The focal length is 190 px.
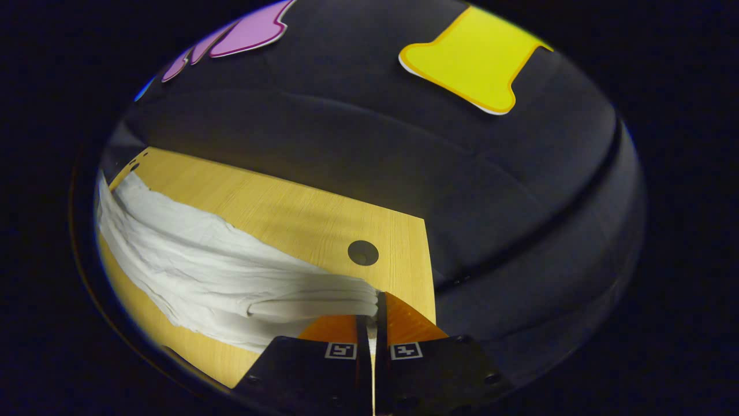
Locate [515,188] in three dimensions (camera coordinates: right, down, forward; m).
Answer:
(0.419, -0.080, 0.408)

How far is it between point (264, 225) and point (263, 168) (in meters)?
0.209

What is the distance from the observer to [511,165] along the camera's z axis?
0.355 meters

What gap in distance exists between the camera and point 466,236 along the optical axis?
2.030ft

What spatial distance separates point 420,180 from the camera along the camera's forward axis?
0.447 meters

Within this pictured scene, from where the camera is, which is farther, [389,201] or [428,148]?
[389,201]

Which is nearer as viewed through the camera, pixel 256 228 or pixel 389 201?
pixel 256 228

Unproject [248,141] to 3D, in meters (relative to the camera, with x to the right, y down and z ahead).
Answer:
(-0.316, -0.210, 0.369)

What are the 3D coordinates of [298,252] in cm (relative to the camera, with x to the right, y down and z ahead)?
(-15.3, 9.6, 36.2)

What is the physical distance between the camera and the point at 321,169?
0.451 m

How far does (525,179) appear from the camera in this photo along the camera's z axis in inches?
14.78

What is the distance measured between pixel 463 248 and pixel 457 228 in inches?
6.24

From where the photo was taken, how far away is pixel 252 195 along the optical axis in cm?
41.7

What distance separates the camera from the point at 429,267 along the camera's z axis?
46.5 cm

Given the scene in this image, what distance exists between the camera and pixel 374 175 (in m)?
0.454

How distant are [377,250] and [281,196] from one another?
0.993ft

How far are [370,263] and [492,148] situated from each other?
1.367 ft

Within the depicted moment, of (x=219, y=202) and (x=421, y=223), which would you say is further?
(x=421, y=223)

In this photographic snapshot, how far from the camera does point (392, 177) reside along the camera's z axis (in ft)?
1.477

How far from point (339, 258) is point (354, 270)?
0.044 meters

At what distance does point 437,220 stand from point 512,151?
1.123ft
